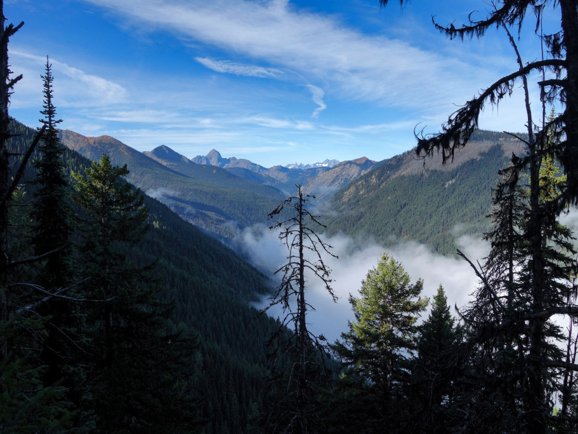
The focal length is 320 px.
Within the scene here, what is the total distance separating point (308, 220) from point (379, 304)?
7235mm

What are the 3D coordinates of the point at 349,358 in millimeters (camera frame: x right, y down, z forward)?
(2854, 6572, 14764)

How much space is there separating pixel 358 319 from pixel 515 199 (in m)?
9.31

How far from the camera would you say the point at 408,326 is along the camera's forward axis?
14.2 meters

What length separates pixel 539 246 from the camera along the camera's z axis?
8.28 m

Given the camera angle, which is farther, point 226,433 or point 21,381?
point 226,433

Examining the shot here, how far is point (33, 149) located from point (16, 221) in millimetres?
37652

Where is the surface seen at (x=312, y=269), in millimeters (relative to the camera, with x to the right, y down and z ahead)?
(587, 1271, 7796)

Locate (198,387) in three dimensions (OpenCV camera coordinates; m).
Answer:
(-14.45, 27.29, 51.90)

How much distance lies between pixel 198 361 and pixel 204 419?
42.8 meters

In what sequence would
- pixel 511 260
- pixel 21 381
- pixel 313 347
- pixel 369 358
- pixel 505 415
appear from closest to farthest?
pixel 505 415 → pixel 21 381 → pixel 313 347 → pixel 511 260 → pixel 369 358

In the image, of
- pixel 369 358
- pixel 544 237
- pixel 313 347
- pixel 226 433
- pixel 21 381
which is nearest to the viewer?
pixel 21 381

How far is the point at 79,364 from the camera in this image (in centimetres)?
967

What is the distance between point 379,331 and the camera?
13901mm

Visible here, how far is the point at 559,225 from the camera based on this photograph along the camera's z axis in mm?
12575

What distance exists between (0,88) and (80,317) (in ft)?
28.4

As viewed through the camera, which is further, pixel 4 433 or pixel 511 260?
pixel 511 260

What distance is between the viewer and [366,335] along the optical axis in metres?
14.1

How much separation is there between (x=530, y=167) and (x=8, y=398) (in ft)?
34.3

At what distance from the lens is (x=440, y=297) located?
17.2 m

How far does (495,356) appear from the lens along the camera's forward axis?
404cm

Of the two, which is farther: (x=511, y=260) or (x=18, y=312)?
(x=511, y=260)

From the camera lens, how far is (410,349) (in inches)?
571
